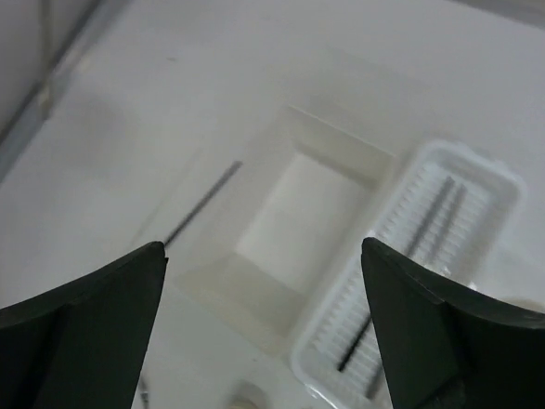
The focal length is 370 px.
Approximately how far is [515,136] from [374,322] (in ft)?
1.146

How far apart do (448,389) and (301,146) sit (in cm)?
36.7

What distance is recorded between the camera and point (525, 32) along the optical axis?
0.401 m

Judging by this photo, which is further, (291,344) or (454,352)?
(291,344)

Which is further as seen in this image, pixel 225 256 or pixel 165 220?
pixel 165 220

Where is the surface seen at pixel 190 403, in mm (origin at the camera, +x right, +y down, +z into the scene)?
(-89, 216, 398)

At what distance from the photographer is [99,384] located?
94 mm

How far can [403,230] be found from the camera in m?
0.380

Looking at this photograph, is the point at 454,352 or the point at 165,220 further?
the point at 165,220

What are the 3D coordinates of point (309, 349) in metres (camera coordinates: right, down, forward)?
(0.037, 0.145, 0.368)

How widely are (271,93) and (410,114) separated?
6.73 inches

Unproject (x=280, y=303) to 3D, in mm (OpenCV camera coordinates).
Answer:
(9, 107, 397)

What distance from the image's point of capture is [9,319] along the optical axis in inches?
2.91

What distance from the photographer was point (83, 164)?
1.684 ft

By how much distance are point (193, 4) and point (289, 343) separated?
483 millimetres

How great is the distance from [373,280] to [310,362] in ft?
0.875

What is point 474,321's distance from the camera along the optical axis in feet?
0.219

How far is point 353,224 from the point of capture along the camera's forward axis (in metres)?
0.398

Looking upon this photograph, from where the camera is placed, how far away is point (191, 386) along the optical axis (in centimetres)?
40.2

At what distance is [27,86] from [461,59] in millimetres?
690

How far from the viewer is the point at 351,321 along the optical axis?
1.222 feet

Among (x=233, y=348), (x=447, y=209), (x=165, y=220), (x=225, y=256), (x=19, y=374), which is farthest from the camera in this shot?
(x=165, y=220)

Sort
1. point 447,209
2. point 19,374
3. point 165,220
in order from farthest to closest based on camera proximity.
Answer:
point 165,220, point 447,209, point 19,374
